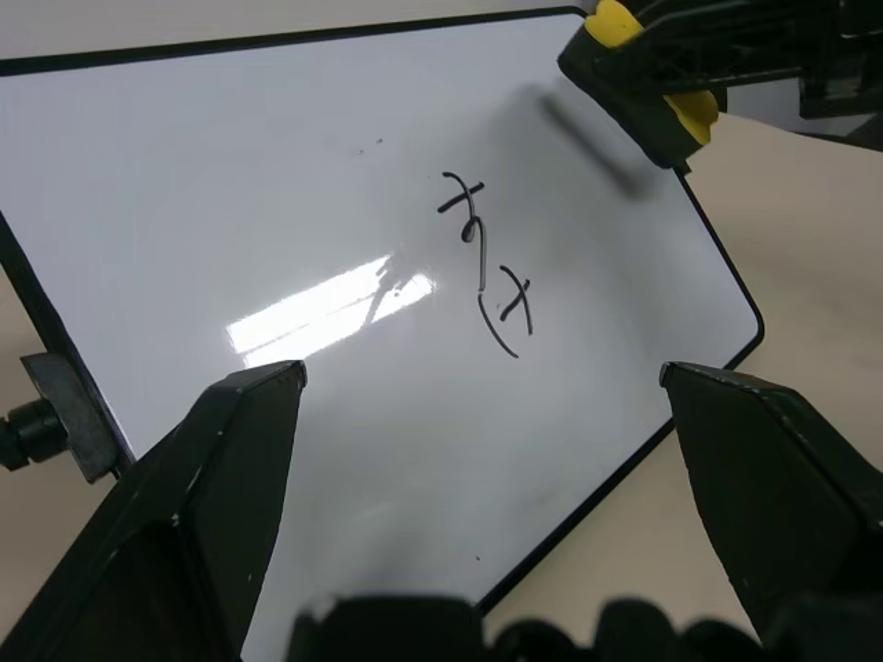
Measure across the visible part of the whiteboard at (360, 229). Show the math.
Actual size: about 18.0 cm
Edges: (261, 48), (534, 548)
Size in the image = sqrt((534 - 261)^2 + (548 - 48)^2) = 570 px
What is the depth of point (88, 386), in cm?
12.4
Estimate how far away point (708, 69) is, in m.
0.177
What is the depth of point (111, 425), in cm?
12.4
